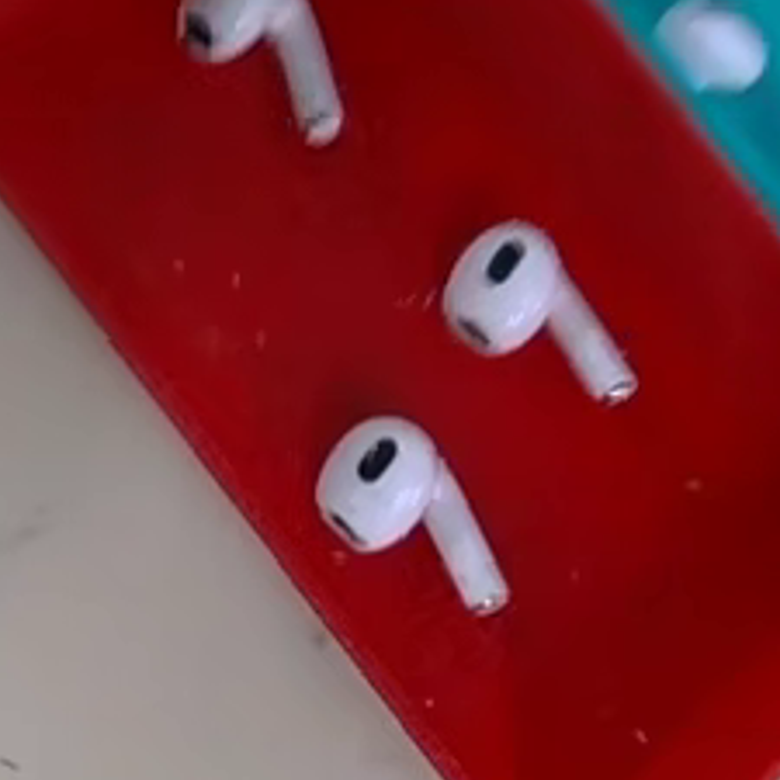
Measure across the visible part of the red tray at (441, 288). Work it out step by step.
Physical span ~ 9.4 cm
Edges: (210, 466), (678, 108)
Span in the image = sqrt((678 - 210)**2 + (466 - 108)**2) = 589 px
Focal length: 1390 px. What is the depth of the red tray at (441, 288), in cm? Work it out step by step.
Distance from the camera = focal length * physical span / span in the image = 1390 * 9.4 / 589 = 22.2 cm
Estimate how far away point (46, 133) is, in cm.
21.9
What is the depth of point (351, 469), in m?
0.210
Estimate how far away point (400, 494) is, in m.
0.209
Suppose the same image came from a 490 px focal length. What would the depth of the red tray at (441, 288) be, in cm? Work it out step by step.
Distance from the camera = focal length * physical span / span in the image = 490 * 9.4 / 589 = 7.8 cm
